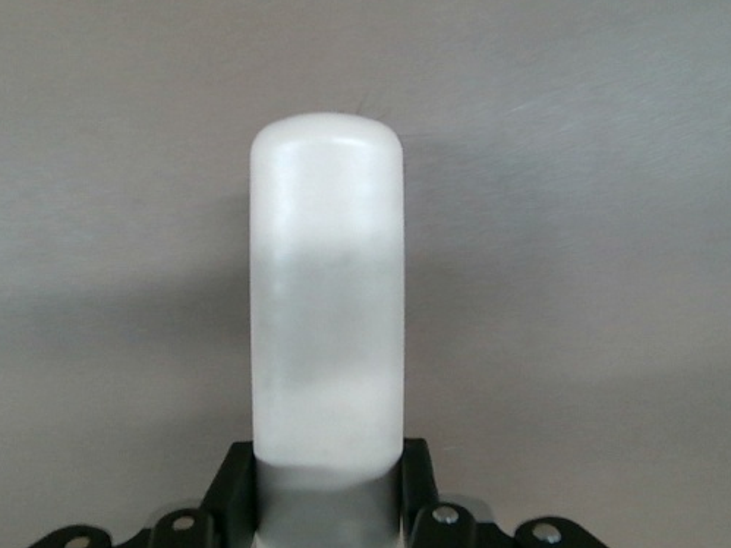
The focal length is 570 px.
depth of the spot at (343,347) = 14cm
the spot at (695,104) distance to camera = 21cm
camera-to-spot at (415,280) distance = 22cm
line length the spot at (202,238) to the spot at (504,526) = 17cm
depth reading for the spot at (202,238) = 23cm
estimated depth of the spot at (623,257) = 22cm
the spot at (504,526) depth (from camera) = 23cm
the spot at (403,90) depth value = 22cm
